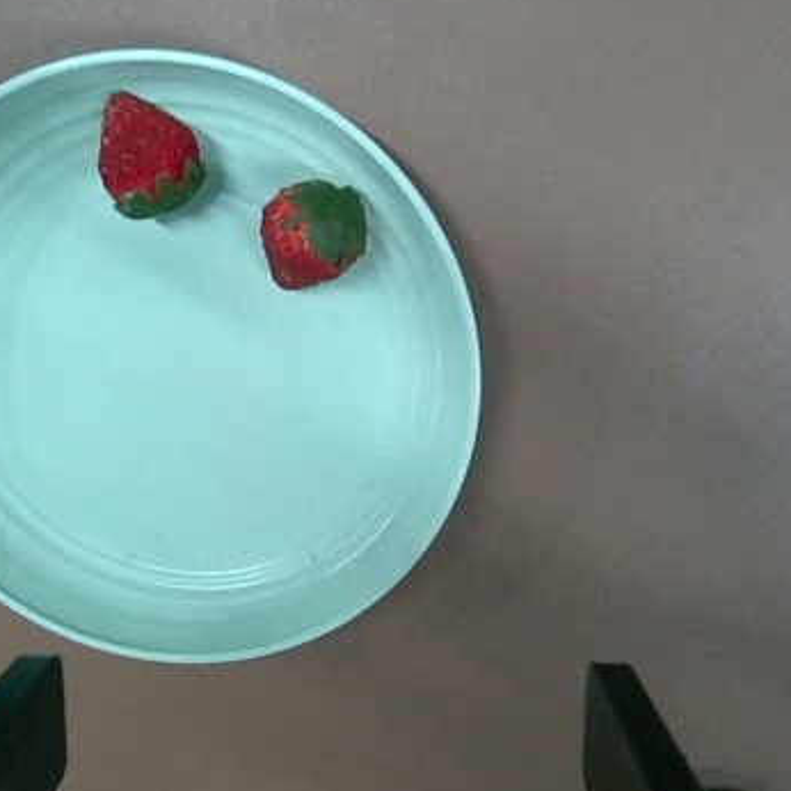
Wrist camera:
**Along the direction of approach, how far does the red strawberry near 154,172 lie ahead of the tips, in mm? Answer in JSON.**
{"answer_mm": 101}

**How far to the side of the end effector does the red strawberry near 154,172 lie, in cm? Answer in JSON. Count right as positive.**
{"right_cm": -6}

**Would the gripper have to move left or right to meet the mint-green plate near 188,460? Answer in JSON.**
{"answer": "left"}

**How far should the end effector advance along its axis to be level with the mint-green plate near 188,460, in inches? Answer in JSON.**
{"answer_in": 6}

